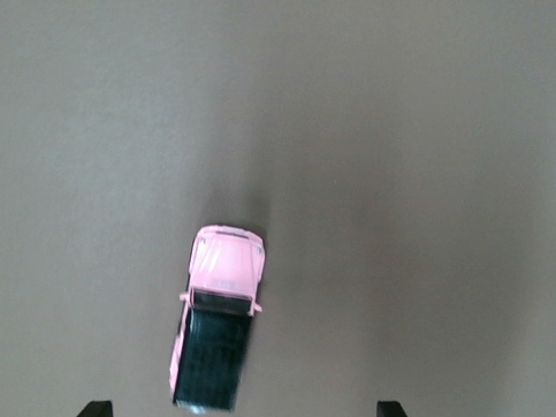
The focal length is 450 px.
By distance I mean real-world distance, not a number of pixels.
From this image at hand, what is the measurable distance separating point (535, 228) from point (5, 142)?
405 mm

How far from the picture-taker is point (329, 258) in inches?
13.48

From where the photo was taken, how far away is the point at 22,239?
308mm

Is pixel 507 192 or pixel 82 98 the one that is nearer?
pixel 82 98

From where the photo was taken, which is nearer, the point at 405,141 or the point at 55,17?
the point at 55,17

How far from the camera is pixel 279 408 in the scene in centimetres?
35.0

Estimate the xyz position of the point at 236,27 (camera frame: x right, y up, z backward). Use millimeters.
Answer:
(-29, 124, -315)

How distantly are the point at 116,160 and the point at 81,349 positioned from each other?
0.466 feet

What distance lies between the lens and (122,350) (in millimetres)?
327

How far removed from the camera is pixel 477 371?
0.372m

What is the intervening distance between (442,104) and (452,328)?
18.1 centimetres

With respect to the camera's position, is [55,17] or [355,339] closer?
[55,17]

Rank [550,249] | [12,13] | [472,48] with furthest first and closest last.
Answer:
[550,249]
[472,48]
[12,13]

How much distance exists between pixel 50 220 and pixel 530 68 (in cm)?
37.3

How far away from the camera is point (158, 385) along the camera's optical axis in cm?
33.3

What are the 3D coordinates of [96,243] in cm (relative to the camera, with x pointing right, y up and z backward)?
(-13.0, -2.5, -31.6)

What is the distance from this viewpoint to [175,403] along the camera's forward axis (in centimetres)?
29.3

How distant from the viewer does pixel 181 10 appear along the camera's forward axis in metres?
0.309

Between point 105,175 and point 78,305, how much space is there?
3.81 inches

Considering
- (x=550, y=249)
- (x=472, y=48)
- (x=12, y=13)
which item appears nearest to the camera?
(x=12, y=13)

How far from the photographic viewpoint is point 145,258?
0.322 metres

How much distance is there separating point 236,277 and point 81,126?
0.485 feet

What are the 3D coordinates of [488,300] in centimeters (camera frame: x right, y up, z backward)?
(17.5, -7.6, -36.6)
